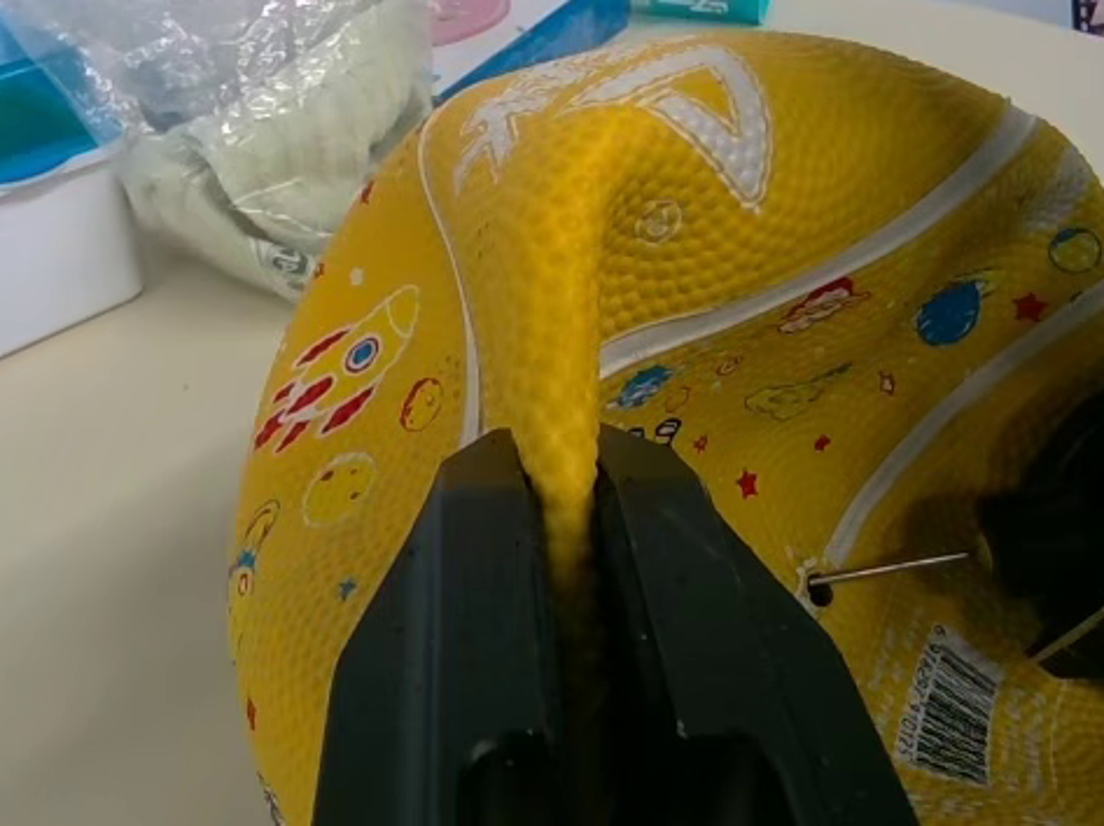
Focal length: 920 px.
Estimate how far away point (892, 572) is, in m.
0.171
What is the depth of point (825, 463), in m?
0.165
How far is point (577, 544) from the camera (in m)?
0.077
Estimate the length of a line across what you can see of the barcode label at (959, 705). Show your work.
Real size ≈ 1.3 cm
Edge pixels: (912, 692), (993, 715)
Size in the image = √((993 − 912)² + (715 − 692)²) = 84 px
